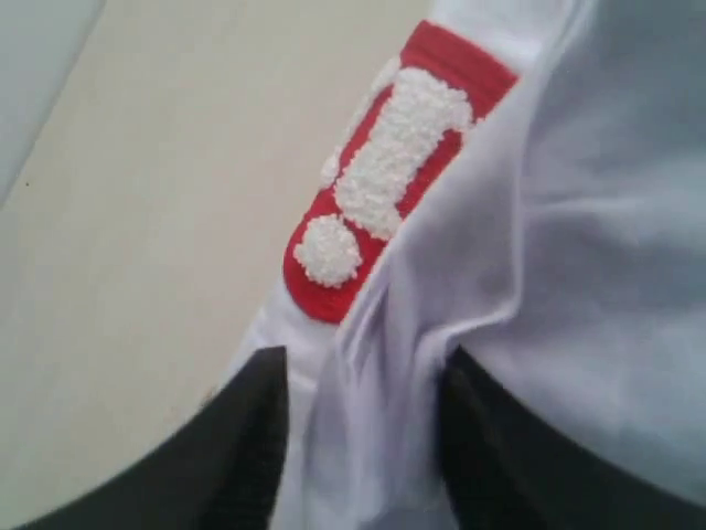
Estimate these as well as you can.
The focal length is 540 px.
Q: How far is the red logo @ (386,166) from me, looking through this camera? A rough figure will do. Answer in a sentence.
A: The camera sees the red logo @ (386,166) at a depth of 6 inches.
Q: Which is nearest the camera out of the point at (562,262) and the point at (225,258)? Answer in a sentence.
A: Of the point at (225,258) and the point at (562,262), the one nearer the lens is the point at (562,262).
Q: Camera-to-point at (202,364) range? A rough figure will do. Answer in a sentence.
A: The camera sees the point at (202,364) at a depth of 8 inches.
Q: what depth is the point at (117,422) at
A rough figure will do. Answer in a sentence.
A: As far as I can tell, the point at (117,422) is 9 inches from the camera.
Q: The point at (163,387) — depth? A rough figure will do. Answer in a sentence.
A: The range from the camera to the point at (163,387) is 9 inches.
